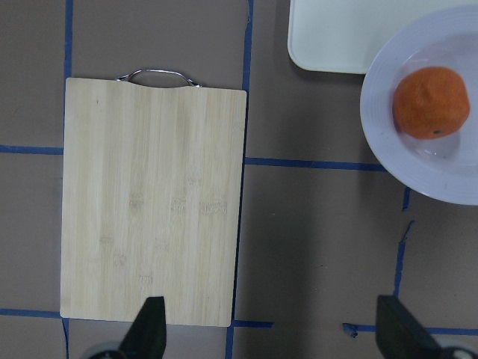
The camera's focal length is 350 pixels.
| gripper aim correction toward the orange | Right 18.8 cm / up 12.1 cm. |
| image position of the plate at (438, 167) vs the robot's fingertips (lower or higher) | Higher. |
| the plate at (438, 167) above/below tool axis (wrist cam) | Up 4.6 cm. |
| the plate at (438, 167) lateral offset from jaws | Right 22.2 cm. |
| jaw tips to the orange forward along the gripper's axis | 21.7 cm. |
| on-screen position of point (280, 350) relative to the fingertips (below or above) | Below. |
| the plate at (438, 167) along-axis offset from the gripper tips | 25.4 cm. |
